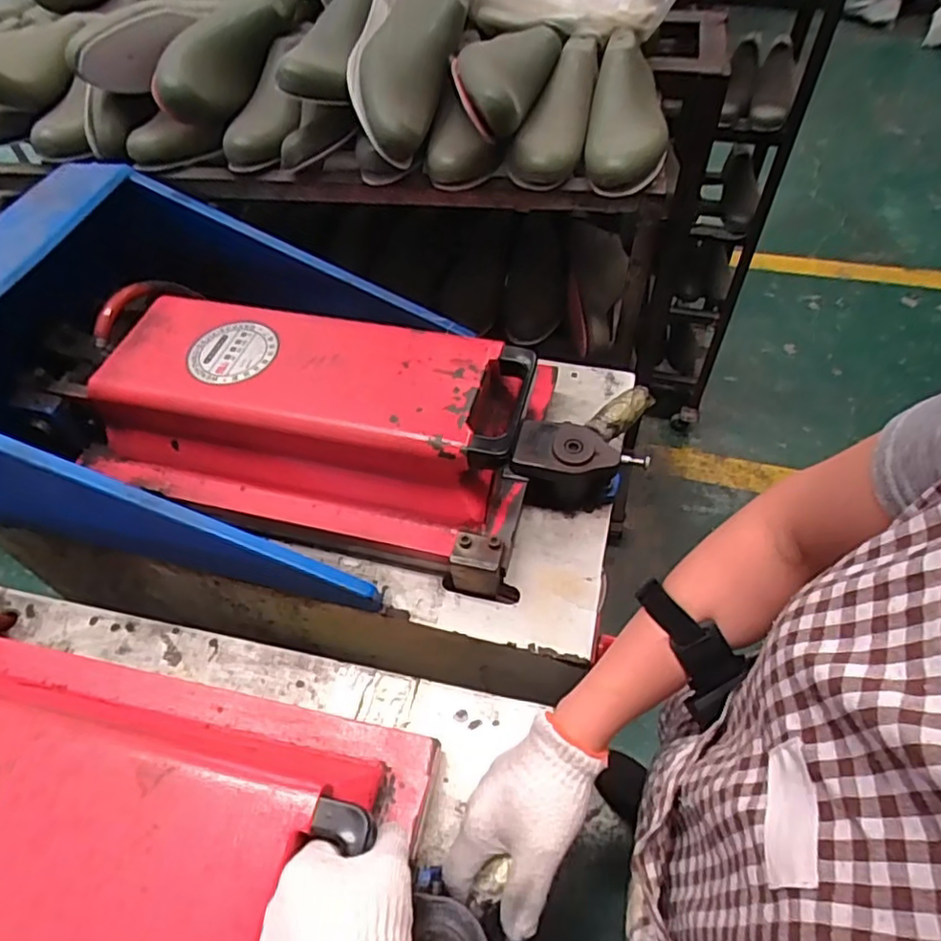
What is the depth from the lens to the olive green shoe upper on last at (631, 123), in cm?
75.2
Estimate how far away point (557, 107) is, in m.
0.72
